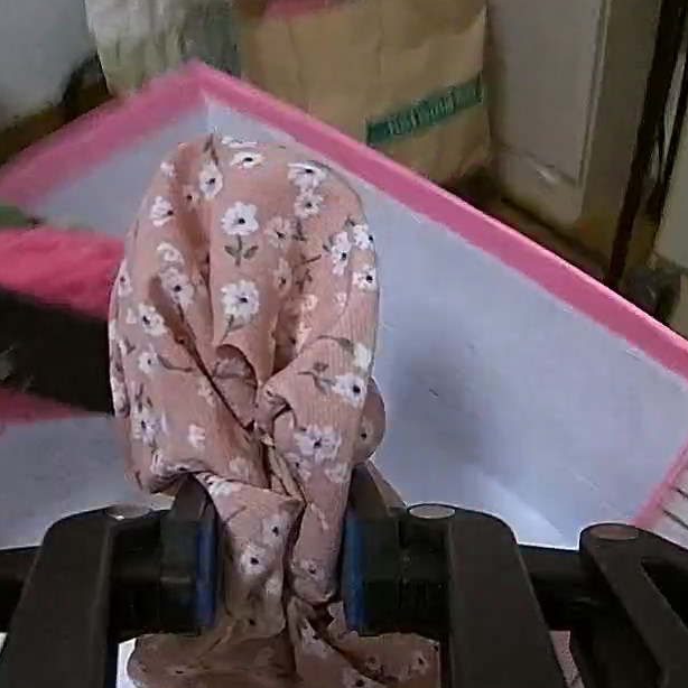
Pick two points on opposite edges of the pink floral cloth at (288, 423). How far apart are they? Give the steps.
Physical size ~ 4.1 cm
Edges: (128, 435), (383, 417)
Size in pixels = sqrt((383 - 128)**2 + (435 - 417)**2) = 256 px
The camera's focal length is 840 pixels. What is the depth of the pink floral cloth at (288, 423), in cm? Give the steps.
Depth = focal length * physical size / size in pixels = 840 * 4.1 / 256 = 13.5 cm
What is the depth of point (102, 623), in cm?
7.8
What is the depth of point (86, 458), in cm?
29.6
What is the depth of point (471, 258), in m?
0.211
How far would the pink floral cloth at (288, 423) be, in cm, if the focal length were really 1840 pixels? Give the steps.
Depth = focal length * physical size / size in pixels = 1840 * 4.1 / 256 = 29.5 cm
